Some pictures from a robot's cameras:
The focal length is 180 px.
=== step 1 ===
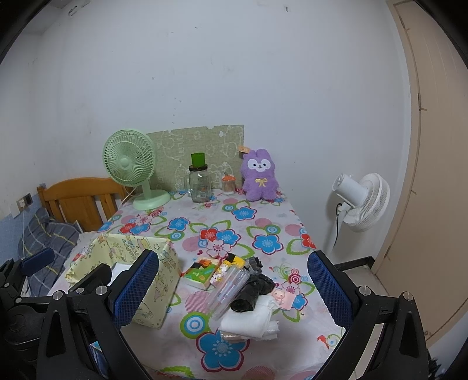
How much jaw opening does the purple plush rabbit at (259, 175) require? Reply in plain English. The real width of the purple plush rabbit at (259, 175) is roughly 12.0 centimetres.
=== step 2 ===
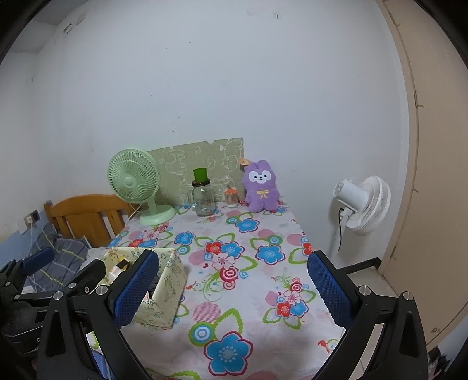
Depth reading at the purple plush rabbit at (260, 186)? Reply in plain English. Seen from the camera, the purple plush rabbit at (260, 186) lies at a depth of 69.4 centimetres.
